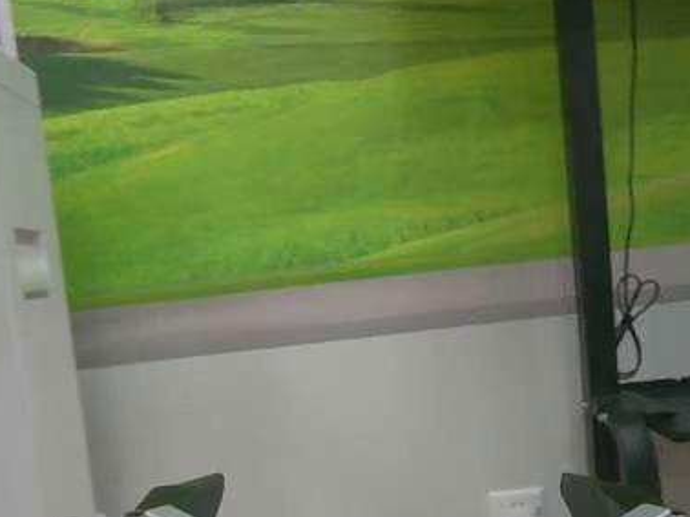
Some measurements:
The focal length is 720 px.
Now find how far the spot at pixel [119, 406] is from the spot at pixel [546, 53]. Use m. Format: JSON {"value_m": 0.814}
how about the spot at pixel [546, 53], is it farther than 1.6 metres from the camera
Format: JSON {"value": false}
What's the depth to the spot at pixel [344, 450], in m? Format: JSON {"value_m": 1.069}
